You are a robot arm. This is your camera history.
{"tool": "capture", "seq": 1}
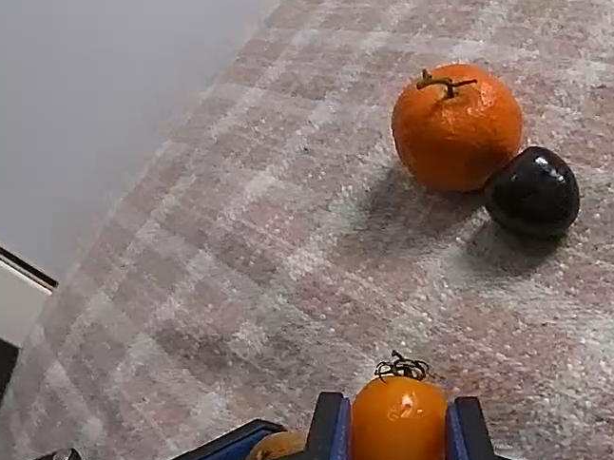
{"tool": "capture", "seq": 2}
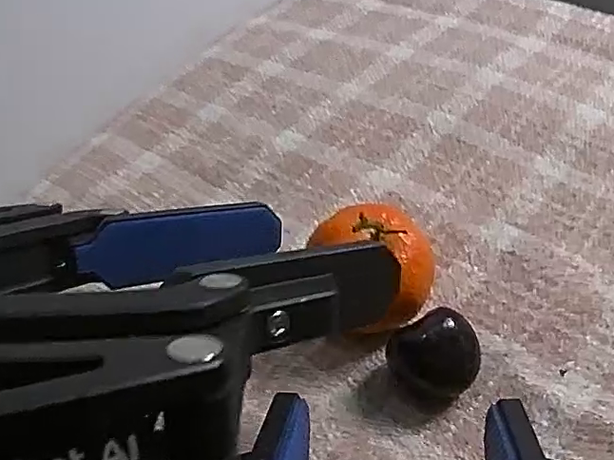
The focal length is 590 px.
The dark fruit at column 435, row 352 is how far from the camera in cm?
15.0
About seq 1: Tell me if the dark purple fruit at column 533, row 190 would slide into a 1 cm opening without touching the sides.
no
